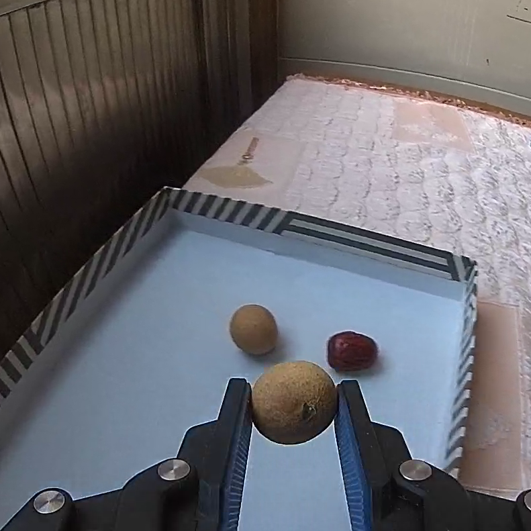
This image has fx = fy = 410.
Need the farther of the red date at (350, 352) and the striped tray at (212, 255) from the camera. the striped tray
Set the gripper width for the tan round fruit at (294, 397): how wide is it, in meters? Something like 0.024 meters.
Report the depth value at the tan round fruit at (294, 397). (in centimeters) Approximately 10.7 centimeters.
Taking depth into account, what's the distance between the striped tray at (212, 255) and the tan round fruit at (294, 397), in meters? approx 0.198 meters
